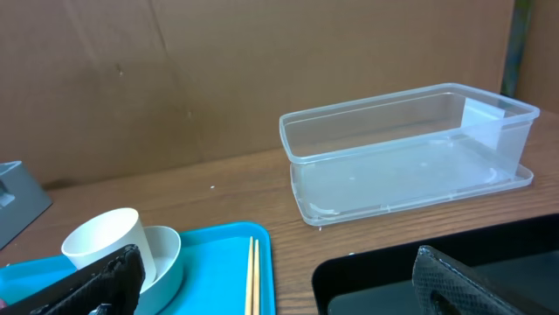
Of point column 109, row 234 and point column 293, row 106, the one nearer the lens is point column 109, row 234.
The range from the camera to point column 220, row 251 is 0.371 m.
In this image, the depth of point column 171, row 17 is roughly 0.514 m.
The range from the camera to point column 56, row 202 is 0.610 m.
